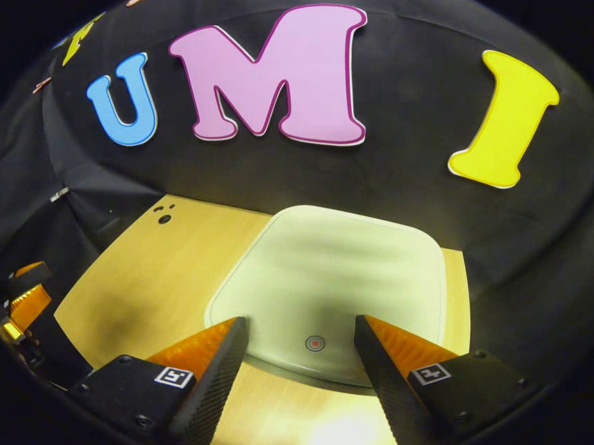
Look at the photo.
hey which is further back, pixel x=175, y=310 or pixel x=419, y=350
Pixel x=175, y=310.
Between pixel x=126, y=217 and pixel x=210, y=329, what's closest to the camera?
Pixel x=210, y=329.
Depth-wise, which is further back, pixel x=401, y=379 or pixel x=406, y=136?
Pixel x=406, y=136.
